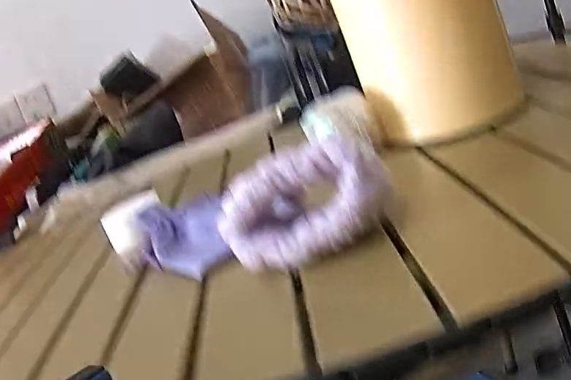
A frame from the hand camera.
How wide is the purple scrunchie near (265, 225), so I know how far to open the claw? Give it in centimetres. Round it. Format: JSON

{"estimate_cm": 6}

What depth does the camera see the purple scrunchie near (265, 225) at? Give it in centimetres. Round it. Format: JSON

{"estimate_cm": 32}

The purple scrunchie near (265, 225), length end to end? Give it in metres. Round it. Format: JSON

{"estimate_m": 0.10}

